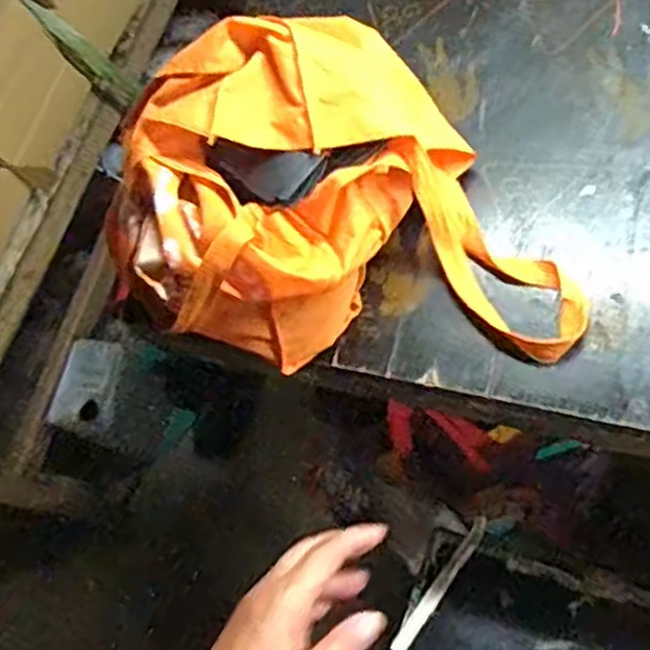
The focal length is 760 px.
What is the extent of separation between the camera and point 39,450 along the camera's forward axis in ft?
4.476

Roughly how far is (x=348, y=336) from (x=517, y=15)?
1.212 feet

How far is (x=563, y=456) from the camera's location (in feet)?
3.091

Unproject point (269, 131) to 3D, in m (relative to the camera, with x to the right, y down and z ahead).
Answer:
(-0.044, -0.157, 0.597)

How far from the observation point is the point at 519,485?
3.102 feet

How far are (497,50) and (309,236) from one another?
0.955 ft

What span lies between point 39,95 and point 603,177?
0.884m

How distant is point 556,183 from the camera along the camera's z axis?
65.1 cm

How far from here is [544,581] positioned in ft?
2.463

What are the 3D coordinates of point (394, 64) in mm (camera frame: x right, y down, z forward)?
(61, -229, 639)

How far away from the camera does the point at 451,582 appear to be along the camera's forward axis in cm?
78.6

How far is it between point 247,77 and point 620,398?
38.2 cm

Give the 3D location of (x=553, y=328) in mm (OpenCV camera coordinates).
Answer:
(181, 0, 603)

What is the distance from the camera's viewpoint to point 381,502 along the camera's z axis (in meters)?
0.975

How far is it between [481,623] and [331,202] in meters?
0.431

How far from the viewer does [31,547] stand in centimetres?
158.5

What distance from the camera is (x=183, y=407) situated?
1.527 m
